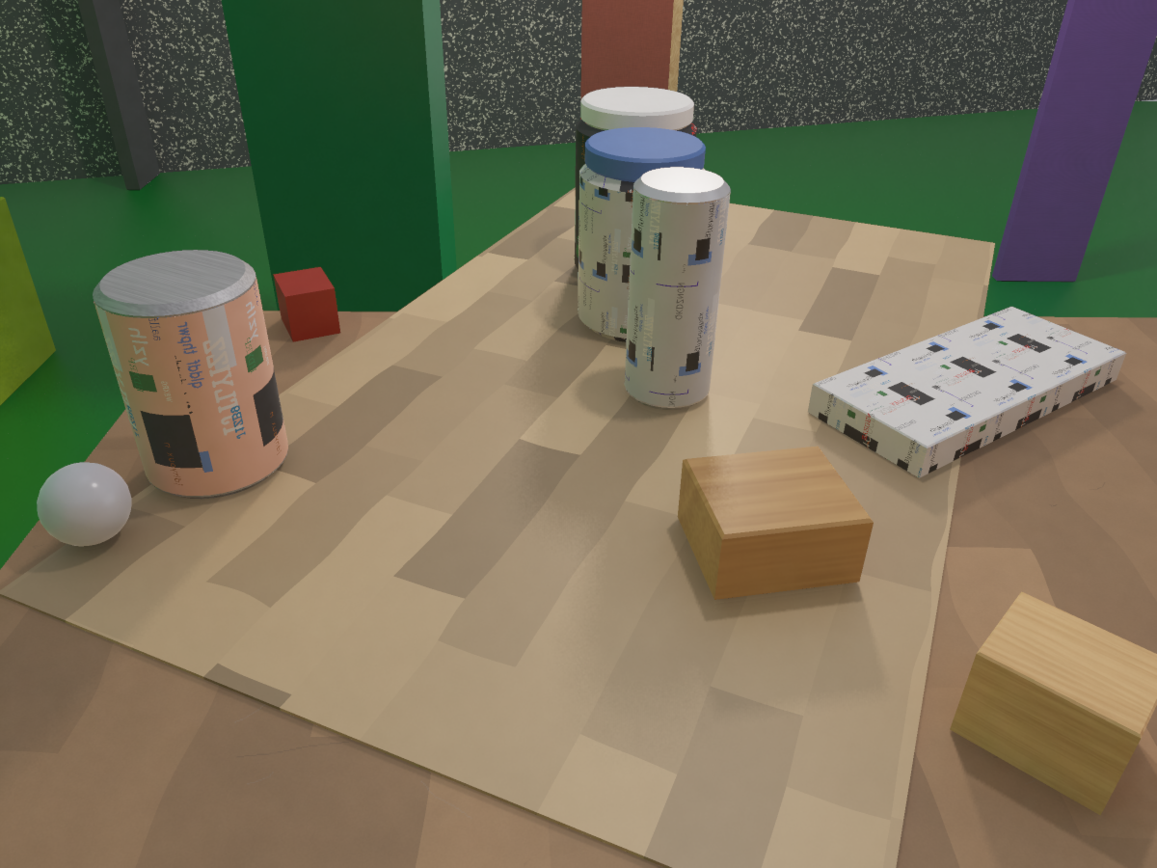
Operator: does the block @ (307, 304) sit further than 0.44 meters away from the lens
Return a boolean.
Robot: true
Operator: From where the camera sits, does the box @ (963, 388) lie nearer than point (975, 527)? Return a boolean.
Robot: false
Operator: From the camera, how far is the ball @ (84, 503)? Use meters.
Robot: 0.420 meters
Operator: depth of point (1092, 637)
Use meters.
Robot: 0.342 meters
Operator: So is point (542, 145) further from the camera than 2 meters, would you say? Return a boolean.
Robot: true
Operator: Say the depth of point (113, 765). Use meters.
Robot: 0.340 meters
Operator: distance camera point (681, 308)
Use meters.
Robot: 0.514 meters
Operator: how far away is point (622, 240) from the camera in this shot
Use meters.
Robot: 0.585 meters
